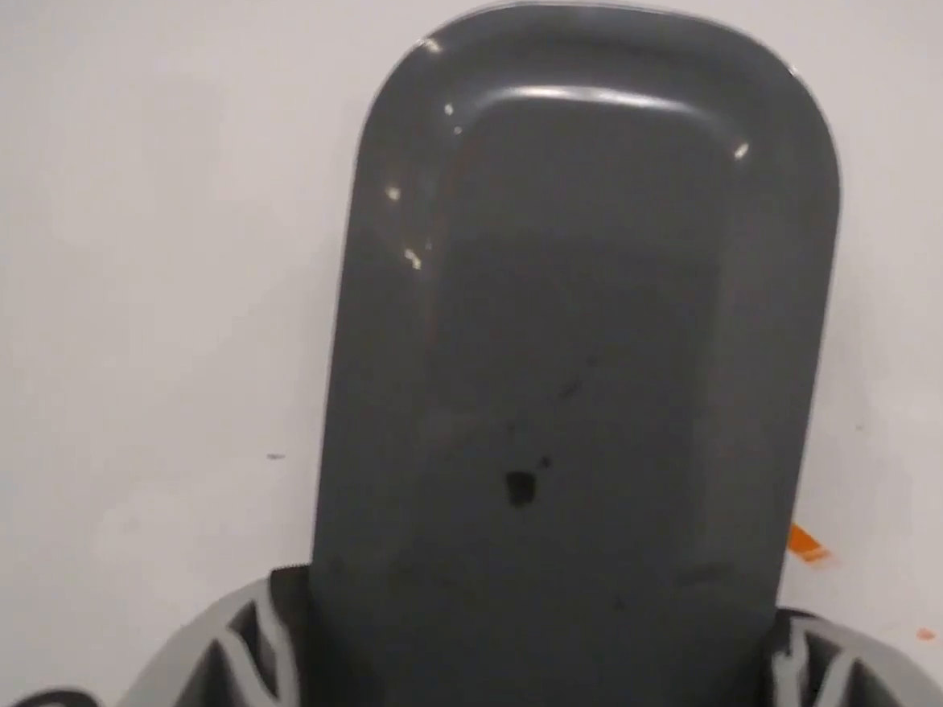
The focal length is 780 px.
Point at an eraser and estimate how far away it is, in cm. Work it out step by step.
Location: (570, 430)
Edge pixels: (322, 440), (793, 508)
Span in the image = sqrt((793 - 322)^2 + (508 - 440)^2) = 476 px
Actual span ≈ 6.0 cm
Depth = focal length * actual span / span in the image = 780 * 6.0 / 476 = 9.8 cm
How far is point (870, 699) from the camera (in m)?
0.09
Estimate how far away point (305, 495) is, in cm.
11.5
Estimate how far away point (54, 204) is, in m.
0.11
